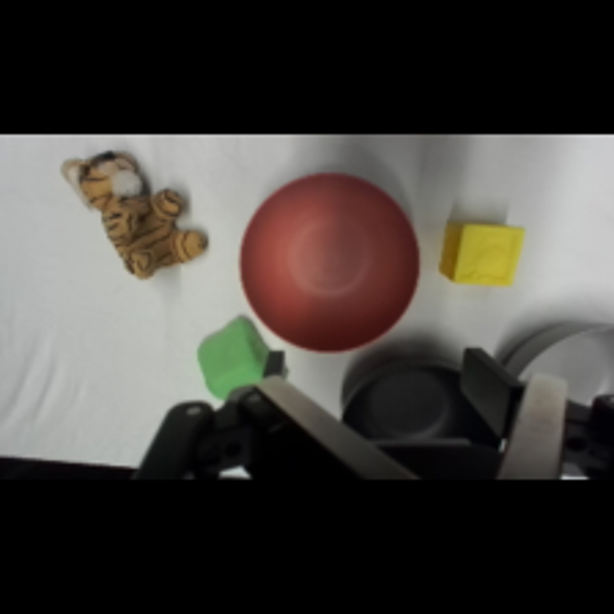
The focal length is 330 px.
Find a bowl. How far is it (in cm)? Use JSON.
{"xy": [330, 261], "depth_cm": 37.3}
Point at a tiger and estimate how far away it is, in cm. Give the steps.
Position in the image: (135, 212)
Endpoints: (104, 227), (161, 189)
Apparent span = √((161 - 104)² + (227 - 189)²) = 69 px
True span ≈ 7.0 cm
Depth = focal length × true span / apparent span = 330 × 7.0 / 69 = 33.5 cm
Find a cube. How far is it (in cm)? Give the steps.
Position in the image: (483, 253)
Endpoints: (479, 282), (484, 222)
Apparent span = √((484 - 479)² + (282 - 222)²) = 60 px
True span ≈ 5.7 cm
Depth = focal length × true span / apparent span = 330 × 5.7 / 60 = 31.4 cm
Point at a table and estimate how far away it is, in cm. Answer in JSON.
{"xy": [83, 357], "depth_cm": 44.4}
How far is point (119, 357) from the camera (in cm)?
44.0
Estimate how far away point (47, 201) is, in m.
0.384
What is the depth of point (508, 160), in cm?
33.4
